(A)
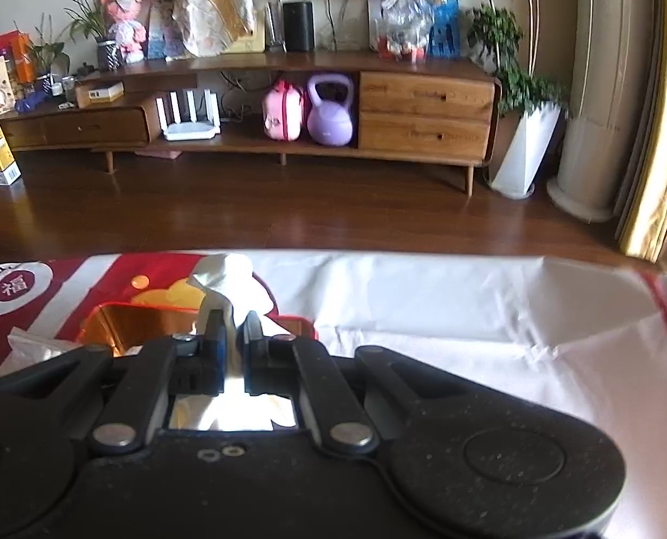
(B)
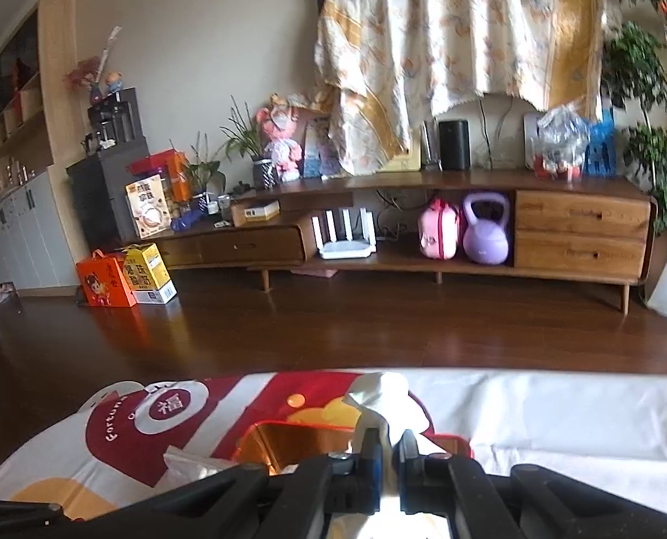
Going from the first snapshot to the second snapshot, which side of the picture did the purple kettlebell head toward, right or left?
right
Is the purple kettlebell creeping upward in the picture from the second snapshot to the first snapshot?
yes
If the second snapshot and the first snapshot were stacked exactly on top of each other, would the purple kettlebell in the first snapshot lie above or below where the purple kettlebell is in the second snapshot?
above
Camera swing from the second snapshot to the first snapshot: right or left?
right
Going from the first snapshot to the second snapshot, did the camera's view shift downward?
no
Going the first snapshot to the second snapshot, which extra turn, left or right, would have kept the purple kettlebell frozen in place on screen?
right
